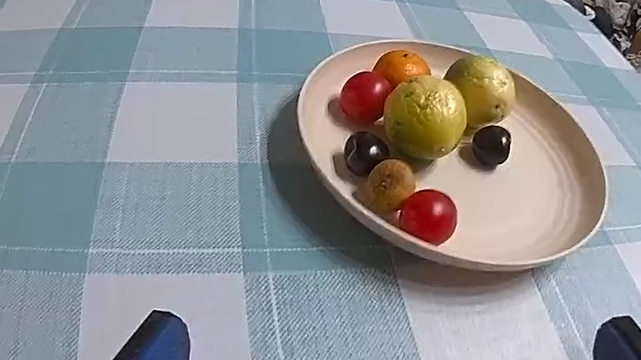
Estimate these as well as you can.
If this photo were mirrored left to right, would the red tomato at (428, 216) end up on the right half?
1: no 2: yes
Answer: 1
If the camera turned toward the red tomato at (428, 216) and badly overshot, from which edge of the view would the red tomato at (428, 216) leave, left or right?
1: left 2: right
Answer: 1
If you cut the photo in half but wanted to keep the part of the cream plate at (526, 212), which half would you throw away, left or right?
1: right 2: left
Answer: 2
